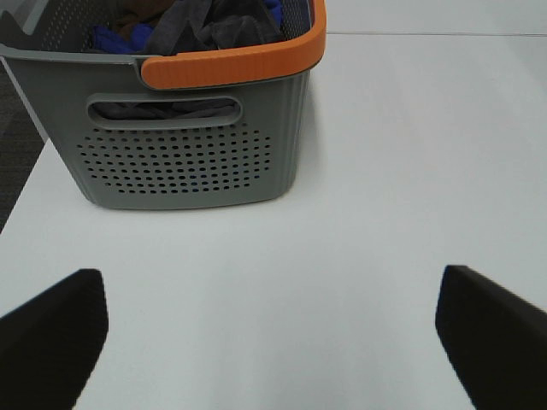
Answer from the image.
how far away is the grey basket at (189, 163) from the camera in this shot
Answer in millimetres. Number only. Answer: 385
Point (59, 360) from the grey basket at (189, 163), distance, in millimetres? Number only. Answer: 297
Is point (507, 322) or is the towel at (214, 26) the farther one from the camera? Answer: towel at (214, 26)
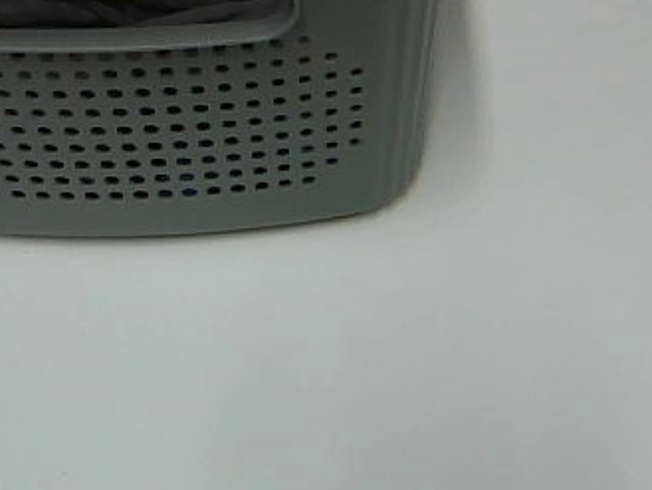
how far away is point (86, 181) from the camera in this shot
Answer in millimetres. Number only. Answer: 412
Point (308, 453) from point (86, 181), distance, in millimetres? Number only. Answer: 144
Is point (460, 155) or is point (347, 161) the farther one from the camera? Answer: point (460, 155)
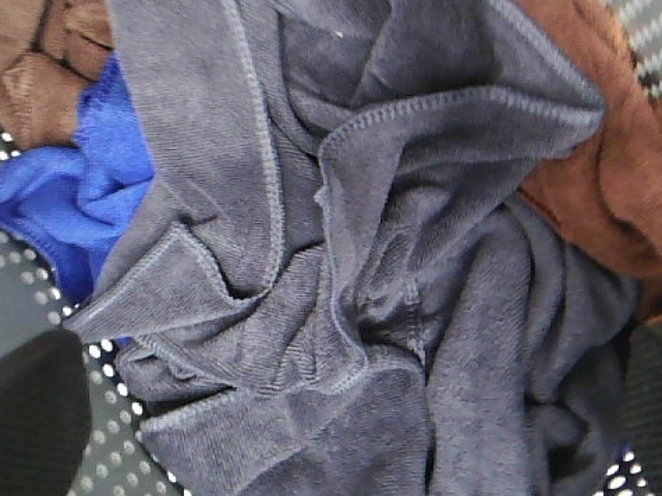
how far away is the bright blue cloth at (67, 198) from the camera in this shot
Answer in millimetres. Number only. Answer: 298
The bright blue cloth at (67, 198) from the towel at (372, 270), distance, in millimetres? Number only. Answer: 134
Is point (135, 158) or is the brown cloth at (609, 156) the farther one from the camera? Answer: point (135, 158)
